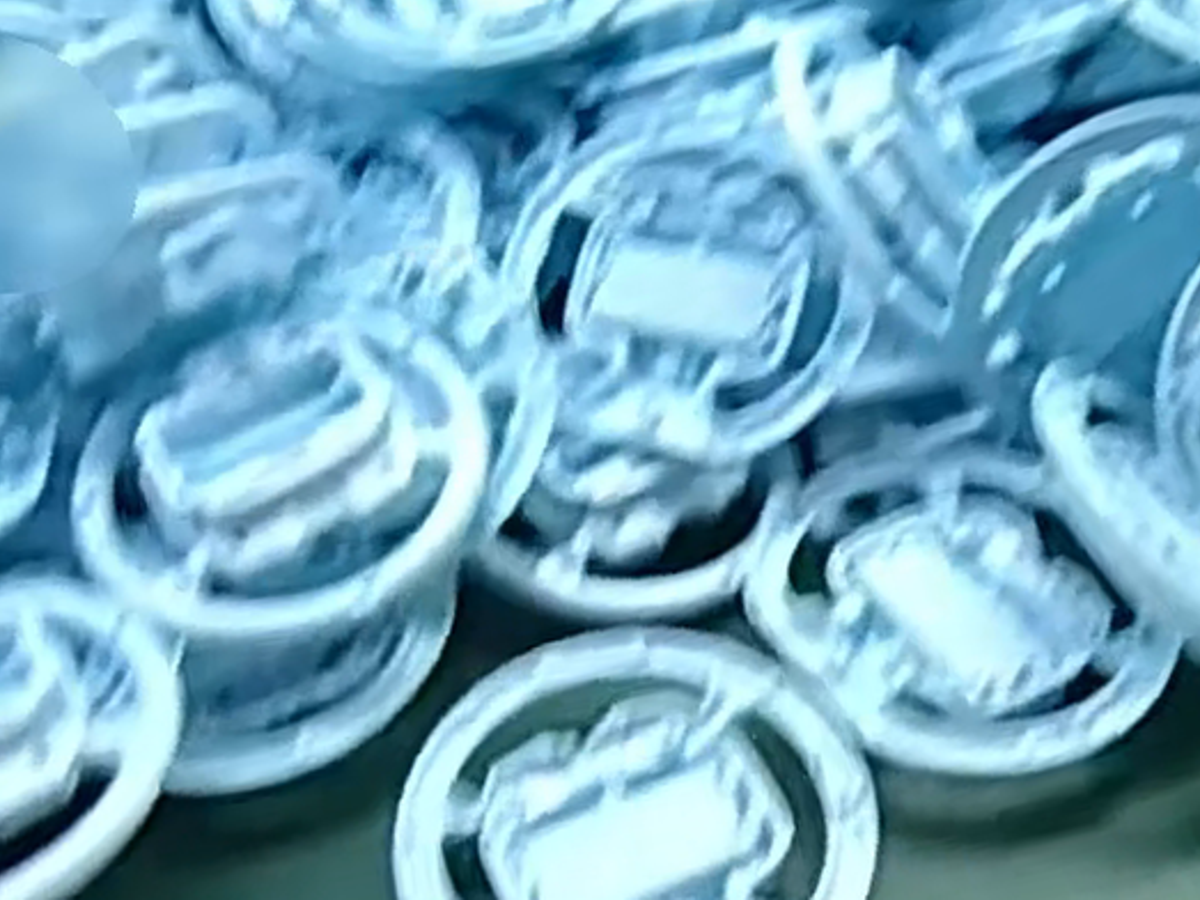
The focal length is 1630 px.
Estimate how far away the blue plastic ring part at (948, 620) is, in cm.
41.8
